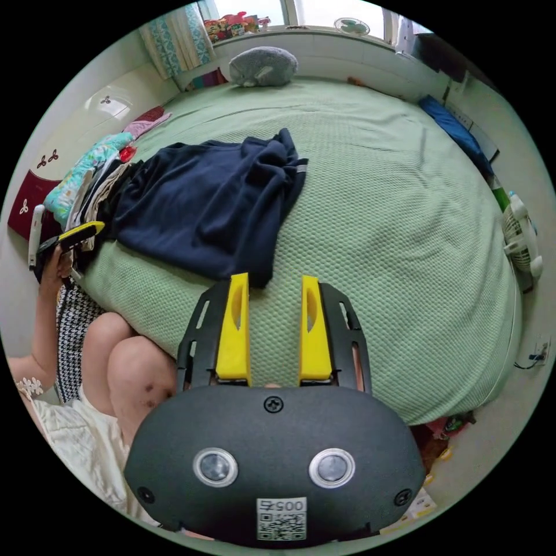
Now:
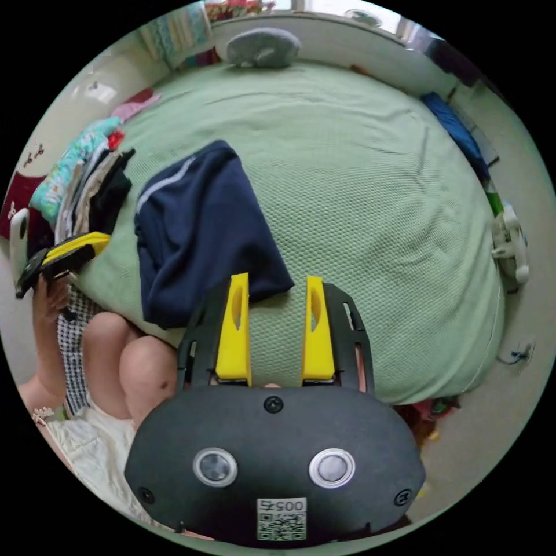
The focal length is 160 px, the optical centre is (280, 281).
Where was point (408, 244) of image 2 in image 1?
[412, 236]
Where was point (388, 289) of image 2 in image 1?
[393, 288]
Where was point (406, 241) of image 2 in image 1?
[410, 234]
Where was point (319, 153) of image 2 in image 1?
[314, 154]
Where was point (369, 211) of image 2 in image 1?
[366, 204]
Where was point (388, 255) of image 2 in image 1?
[391, 249]
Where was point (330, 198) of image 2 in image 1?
[323, 194]
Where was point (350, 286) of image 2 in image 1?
[347, 283]
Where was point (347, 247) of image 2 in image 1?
[342, 240]
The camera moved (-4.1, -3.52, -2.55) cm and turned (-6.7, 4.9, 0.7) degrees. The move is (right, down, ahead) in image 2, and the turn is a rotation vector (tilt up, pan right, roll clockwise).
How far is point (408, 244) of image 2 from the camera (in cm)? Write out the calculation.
Same point in image 1: (412, 236)
Lens distortion: too large to triangulate
Estimated depth ≈ 27.2 cm
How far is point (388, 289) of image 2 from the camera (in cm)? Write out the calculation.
Same point in image 1: (393, 288)
Lens distortion: too large to triangulate
Estimated depth ≈ 27.1 cm
